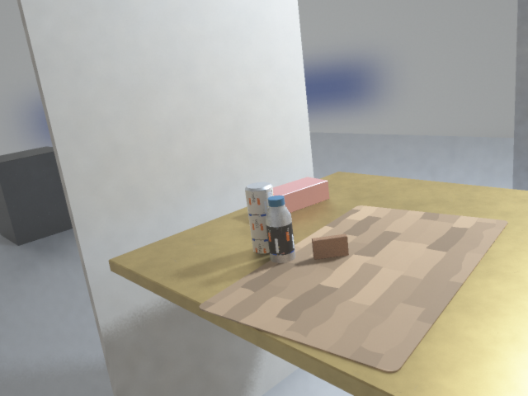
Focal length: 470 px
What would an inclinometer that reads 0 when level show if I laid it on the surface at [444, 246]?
0 degrees
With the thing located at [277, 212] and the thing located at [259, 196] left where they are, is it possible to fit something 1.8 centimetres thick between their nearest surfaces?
No
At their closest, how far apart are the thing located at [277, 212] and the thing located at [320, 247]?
3.4 centimetres
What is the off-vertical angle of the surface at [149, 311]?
0 degrees
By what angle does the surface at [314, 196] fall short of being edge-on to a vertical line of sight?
0 degrees
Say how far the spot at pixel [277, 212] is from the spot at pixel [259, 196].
5.6 centimetres
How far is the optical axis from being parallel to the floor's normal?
74 degrees
